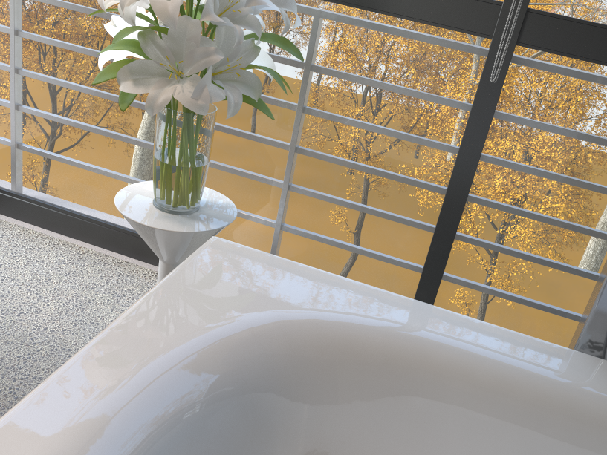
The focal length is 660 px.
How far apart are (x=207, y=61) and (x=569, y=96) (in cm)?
3255

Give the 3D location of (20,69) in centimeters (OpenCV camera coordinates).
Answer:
(-274, -153, 641)

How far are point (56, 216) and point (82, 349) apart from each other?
1.45 metres

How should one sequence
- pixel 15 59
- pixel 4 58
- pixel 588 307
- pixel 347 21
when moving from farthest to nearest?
pixel 4 58
pixel 15 59
pixel 347 21
pixel 588 307

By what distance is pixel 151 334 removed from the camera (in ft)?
3.68

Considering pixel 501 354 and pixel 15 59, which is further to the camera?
pixel 15 59

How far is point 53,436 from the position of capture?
0.88 meters

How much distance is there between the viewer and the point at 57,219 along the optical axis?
2379 mm

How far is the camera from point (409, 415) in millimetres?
1246

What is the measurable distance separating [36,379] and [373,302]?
0.93m

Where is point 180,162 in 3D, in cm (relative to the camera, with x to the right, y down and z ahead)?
(-29, -15, 155)

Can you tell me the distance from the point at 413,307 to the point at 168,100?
26.0 inches

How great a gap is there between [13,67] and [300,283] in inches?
236

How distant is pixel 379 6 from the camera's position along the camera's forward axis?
70.2 inches

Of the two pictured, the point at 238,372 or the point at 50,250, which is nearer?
the point at 238,372

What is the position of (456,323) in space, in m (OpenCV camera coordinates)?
(0.31, 0.20, 1.34)

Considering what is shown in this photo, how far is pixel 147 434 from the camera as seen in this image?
37.9 inches

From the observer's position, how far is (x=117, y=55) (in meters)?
1.57

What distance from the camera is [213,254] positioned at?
1.42m

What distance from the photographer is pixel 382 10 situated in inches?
70.2

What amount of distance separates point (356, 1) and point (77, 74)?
107 feet

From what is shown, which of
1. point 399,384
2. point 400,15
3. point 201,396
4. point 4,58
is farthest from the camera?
point 4,58

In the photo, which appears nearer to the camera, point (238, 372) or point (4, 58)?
point (238, 372)
